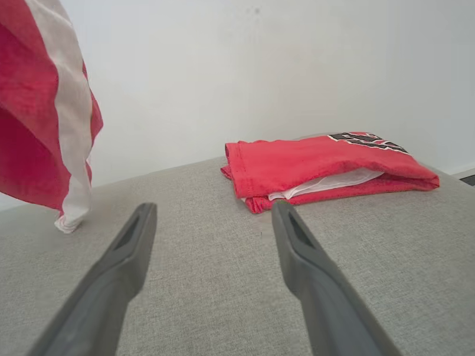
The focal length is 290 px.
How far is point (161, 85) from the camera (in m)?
0.545
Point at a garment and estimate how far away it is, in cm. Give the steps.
Location: (272, 166)
Edge pixels: (231, 179), (410, 155)
Size in the image = sqrt((410 - 231)^2 + (179 - 155)^2) = 181 px
True size: about 20.3 cm
Distance = focal length * true size / size in the image = 290 * 20.3 / 181 = 32.5 cm
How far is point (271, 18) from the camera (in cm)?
52.8
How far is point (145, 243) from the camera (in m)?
0.093
